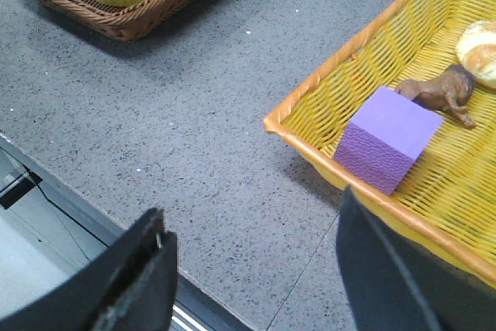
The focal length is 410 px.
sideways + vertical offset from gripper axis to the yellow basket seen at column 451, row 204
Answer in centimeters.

17.7 cm to the right, then 12.4 cm down

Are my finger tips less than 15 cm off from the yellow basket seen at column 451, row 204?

no

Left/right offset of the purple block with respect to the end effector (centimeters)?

11.4 cm to the right

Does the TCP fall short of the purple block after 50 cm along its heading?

no

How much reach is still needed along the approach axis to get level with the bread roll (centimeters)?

about 34.3 cm

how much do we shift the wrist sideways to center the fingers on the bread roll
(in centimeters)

25.0 cm to the right

